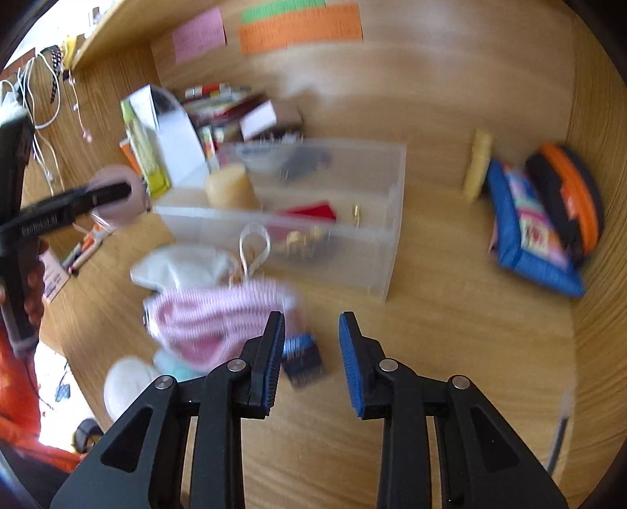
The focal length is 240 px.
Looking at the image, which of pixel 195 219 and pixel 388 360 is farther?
pixel 195 219

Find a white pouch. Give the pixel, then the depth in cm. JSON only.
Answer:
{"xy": [176, 266], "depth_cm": 16.2}

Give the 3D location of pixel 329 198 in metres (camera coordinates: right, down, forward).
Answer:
(0.026, -0.081, 0.311)

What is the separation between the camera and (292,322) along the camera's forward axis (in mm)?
149

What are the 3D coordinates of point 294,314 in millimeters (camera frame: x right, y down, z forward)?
(-9, 34, 147)

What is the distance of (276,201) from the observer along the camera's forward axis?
322 mm

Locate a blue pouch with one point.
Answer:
(533, 239)

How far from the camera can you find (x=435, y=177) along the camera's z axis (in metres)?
0.33

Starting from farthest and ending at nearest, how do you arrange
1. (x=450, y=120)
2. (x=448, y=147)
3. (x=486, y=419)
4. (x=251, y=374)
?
(x=448, y=147), (x=450, y=120), (x=251, y=374), (x=486, y=419)

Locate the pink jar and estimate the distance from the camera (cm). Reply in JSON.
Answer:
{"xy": [123, 212], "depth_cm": 15.4}

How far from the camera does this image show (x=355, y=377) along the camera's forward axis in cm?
7.3

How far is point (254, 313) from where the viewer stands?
0.460ft

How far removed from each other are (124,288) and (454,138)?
501 millimetres

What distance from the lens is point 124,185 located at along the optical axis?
0.512 feet

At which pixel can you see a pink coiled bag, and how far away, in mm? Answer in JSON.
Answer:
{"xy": [219, 317], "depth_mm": 139}

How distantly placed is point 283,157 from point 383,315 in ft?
0.79

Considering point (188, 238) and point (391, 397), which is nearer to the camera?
point (391, 397)

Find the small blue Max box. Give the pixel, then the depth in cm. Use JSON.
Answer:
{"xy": [301, 358], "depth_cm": 14.9}

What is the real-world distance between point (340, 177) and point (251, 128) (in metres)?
0.16

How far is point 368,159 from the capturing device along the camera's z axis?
267 mm

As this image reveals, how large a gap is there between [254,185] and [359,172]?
168mm

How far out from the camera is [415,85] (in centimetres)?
24.2
